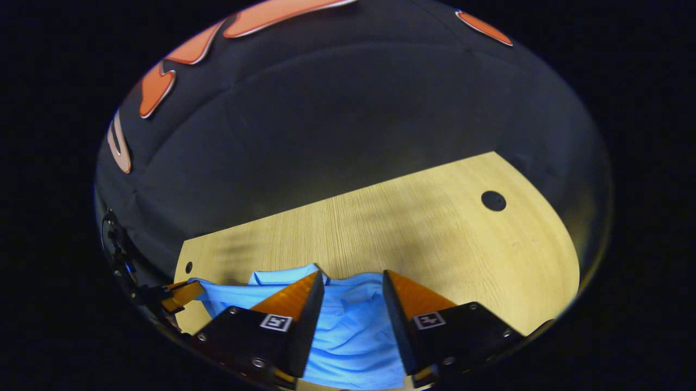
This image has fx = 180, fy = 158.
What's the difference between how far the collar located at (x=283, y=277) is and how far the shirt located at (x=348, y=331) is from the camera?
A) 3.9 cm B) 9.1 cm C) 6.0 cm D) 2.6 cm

B)

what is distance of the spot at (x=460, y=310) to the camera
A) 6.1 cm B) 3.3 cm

A)

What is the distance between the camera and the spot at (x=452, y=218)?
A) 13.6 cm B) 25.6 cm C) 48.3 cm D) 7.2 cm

B)

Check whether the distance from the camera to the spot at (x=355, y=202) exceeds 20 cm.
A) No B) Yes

B)

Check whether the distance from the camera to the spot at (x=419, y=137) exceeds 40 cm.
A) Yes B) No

B)

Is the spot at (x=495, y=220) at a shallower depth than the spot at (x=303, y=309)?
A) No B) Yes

A)

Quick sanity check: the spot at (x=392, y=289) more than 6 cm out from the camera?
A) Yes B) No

A)

